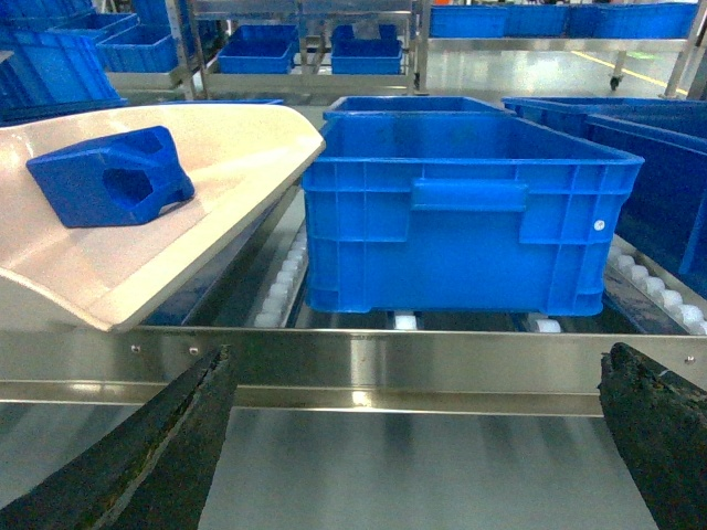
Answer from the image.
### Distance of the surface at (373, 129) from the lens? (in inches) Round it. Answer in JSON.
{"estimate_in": 31}

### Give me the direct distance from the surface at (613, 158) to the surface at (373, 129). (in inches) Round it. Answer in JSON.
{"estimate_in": 18}

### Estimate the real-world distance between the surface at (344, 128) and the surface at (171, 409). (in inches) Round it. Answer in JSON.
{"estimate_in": 30}

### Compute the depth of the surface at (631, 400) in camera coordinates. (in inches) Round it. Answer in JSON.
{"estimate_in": 3}

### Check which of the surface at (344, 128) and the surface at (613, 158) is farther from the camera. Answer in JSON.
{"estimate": "surface at (344, 128)"}

